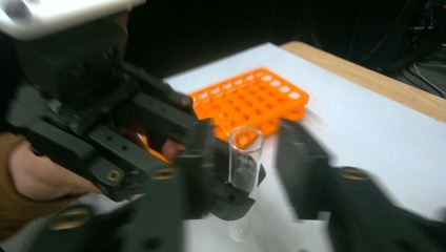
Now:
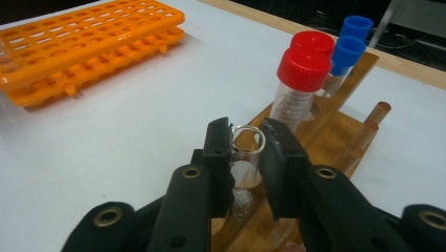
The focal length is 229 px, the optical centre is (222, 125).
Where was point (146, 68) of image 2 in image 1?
[266, 147]
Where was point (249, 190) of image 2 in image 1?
moved
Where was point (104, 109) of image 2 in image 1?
hidden
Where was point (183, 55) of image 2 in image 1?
hidden
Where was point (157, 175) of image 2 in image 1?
out of view
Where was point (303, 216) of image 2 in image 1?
on the gripper
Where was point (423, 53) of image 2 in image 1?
out of view
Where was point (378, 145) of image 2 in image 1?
out of view
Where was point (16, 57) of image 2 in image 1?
hidden
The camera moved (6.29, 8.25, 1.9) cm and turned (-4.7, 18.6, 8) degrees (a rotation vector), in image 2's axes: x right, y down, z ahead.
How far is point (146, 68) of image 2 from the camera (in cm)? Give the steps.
In image 1: (266, 147)
Lens distortion: small
Without the rotation = (266, 147) rotated by (4.7, -18.6, -8) degrees = (192, 127)
Disparity in y = 127 - 68 = 59 px
Pixels from centre = 127 - 125 = 2 px
Depth = (focal length * move down - pixels from centre * move ahead) / disparity = (229 * 8.25 - 2 * 1.9) / 59 = (1889.25 - 3.8) / 59 = 1885.45 / 59 = 32.0 cm
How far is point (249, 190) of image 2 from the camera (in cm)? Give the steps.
In image 1: it moved, so can't triangulate
Depth by eye ~ 8.8 cm
